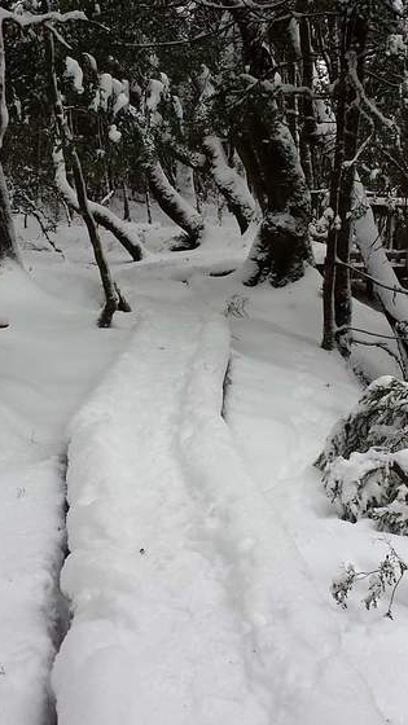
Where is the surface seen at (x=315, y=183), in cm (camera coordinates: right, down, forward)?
(307, -494, 1868)

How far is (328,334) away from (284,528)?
5840 mm

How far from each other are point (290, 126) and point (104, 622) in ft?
48.6

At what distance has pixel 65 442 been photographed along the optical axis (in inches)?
238

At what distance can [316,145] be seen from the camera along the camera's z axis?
14102 millimetres

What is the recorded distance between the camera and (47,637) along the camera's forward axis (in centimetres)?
331

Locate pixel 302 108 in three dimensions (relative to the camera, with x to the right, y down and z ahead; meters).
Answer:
(1.81, -4.68, 12.39)

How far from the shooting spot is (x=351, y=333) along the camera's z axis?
1060cm

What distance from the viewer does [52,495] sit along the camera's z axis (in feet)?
16.2

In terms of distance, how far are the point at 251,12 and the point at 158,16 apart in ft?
6.21

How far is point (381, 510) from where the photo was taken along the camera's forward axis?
14.8 feet

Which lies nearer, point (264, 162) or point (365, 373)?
point (365, 373)

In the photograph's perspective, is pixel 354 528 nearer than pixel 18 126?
Yes

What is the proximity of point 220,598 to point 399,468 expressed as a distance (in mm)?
1282

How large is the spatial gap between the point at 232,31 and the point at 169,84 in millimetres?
3006

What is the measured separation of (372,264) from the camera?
10086 mm

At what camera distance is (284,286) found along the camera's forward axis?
11.9m

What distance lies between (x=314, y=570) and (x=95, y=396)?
10.8 ft

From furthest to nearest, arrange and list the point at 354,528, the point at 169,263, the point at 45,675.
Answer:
the point at 169,263
the point at 354,528
the point at 45,675

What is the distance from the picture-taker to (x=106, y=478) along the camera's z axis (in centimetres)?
488

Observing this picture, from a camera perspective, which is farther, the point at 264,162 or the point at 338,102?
the point at 264,162

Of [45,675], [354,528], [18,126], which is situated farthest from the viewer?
[18,126]

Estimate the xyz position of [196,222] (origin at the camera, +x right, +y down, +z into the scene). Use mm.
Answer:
(-190, -3546, 17211)
